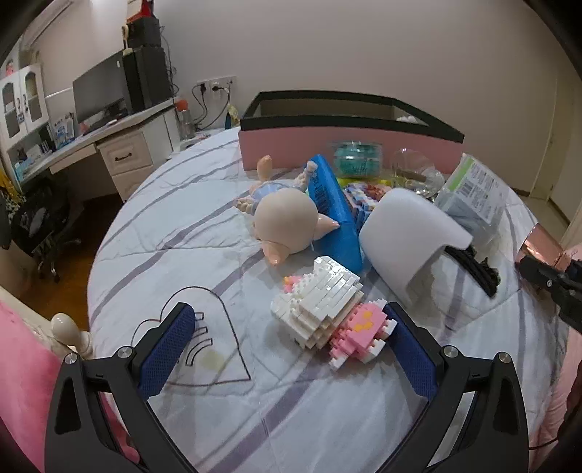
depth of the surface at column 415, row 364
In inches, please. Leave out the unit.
2.6

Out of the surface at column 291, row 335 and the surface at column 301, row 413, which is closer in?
surface at column 301, row 413

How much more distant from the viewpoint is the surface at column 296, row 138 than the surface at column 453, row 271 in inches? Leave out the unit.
3.5

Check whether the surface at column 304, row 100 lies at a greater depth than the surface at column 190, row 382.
yes

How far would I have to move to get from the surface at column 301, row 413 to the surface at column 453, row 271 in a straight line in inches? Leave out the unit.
5.2

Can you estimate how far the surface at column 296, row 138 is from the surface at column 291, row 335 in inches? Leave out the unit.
7.3

